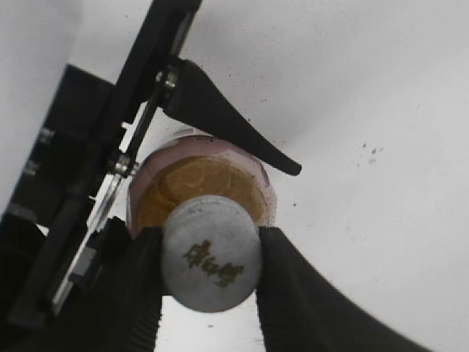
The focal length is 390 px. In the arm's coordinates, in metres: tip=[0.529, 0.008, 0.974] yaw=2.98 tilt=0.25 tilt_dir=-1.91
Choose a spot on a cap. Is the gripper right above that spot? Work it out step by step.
Cap: pixel (212, 264)
Going straight down, the gripper lands at: (212, 258)
Offset right in the picture ~ -0.001 m
Offset up in the picture ~ 0.004 m
Picture right, in the arm's axes = (cos(yaw), sin(yaw)) = (cos(2.98), sin(2.98)) = (-0.987, 0.161)
Picture up, in the arm's axes = (-sin(yaw), cos(yaw)) = (-0.161, -0.987)
Move = offset right * picture right + offset up * picture up = -0.001 * (-0.987, 0.161) + 0.004 * (-0.161, -0.987) = (0.000, -0.004) m
New position = tip + move = (0.529, 0.008) + (0.000, -0.004) = (0.529, 0.004) m
Length of the move = sqrt(0.000**2 + (-0.004)**2) = 0.004 m
Lined up (within 0.02 m)? 0.004 < 0.02, so yes
